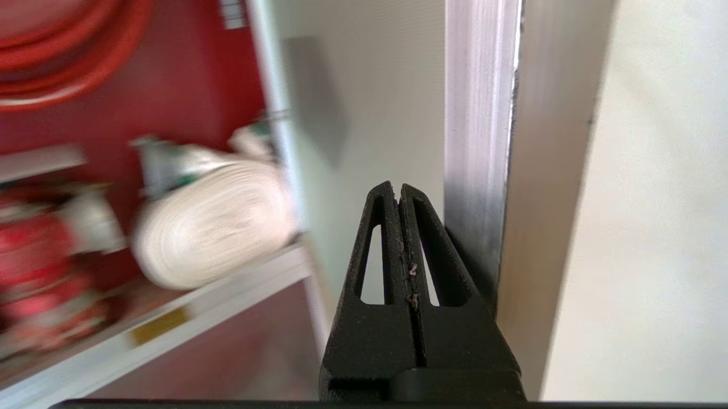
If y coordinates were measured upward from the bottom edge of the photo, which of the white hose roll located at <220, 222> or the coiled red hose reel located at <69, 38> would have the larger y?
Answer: the coiled red hose reel
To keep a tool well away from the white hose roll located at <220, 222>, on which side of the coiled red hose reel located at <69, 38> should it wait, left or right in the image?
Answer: left
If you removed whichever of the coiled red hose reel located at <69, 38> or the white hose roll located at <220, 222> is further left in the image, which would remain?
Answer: the white hose roll
